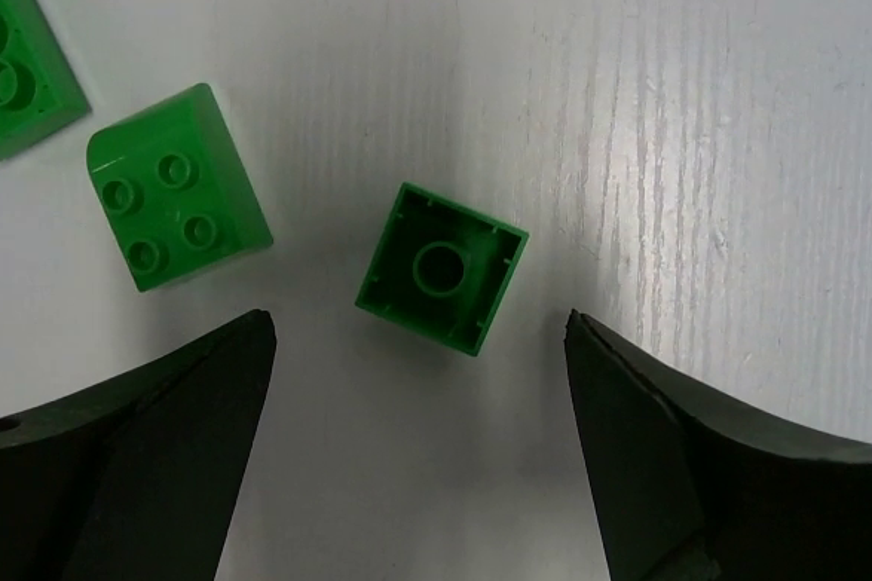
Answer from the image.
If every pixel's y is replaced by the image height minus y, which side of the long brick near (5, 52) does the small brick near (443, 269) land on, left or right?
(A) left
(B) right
B
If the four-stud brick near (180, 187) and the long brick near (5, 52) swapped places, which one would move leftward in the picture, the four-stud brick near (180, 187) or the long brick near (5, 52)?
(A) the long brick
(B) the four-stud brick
B
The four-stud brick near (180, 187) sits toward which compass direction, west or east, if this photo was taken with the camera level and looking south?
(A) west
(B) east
B
